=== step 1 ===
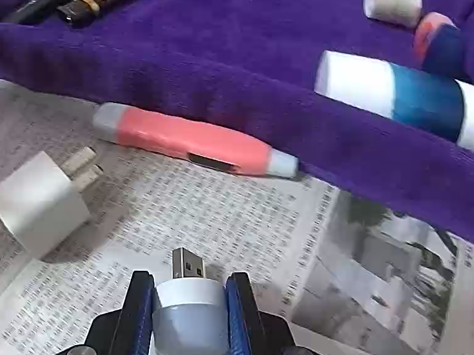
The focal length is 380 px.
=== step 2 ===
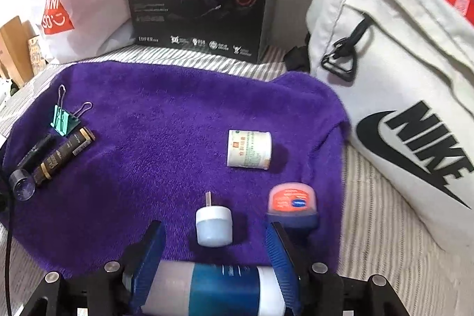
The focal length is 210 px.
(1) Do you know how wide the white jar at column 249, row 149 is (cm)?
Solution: Approx. 3.2 centimeters.
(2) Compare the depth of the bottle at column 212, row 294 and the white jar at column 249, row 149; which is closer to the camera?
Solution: The bottle.
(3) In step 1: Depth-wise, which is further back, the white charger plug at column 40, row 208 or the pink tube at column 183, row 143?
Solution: The pink tube.
